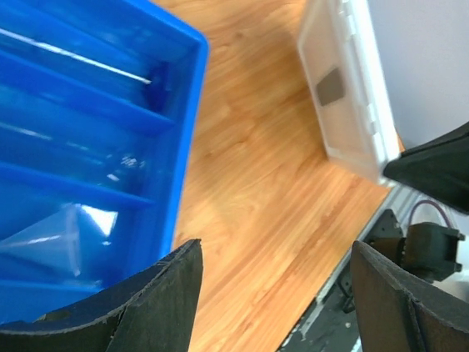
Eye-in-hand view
<question>which direction does the blue bin near 62,79 need to go to line up with the gripper, right or left as seen in the picture?</question>
<answer>right</answer>
<question>To place the blue bin near 62,79 at the lid near 337,45, which direction across the image would it travel, left or right?</question>
<answer>right</answer>
<question>After a forward step of 27 centimeters, would the gripper's fingertips sit beyond the blue bin near 62,79?</question>
<answer>yes</answer>
